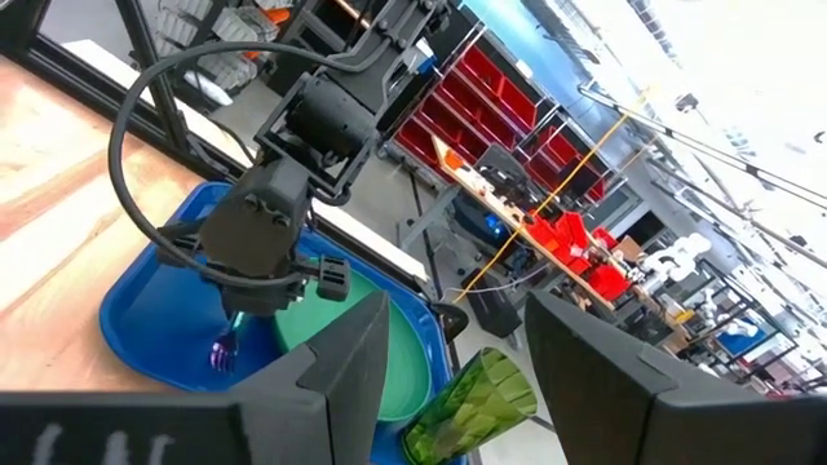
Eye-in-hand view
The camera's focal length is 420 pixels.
Input: Do I correct left or right to get aligned with the blue tray at pixel (162, 314)?
Output: left
Input: How far forward along the gripper's pointing direction does the cup at pixel (483, 404) sit relative to the gripper's fingertips (centimeters)? Just the number.
Output: 25.2
Input: The cup at pixel (483, 404) — how much sideways and how much up or down to line up (centimeters)? Just the number. Positive means right and down.
Output: +6.2, +26.4
Input: Looking through the gripper camera, what's the vertical distance between the gripper's aim line and the blue tray at pixel (162, 314) (centimeters)? Just the number. Use signs: + is down.
Output: +15.5
